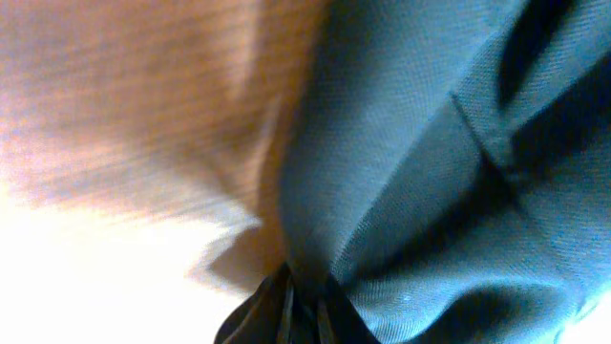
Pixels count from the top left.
sideways offset of the black fabric near <446, 181> from fingertips	45 millimeters to the right
in-hand camera vertical offset from the gripper's centerline to the black fabric near <446, 181>	27 millimeters up
the black fabric near <446, 181> depth along approach from the gripper tips	17 millimeters
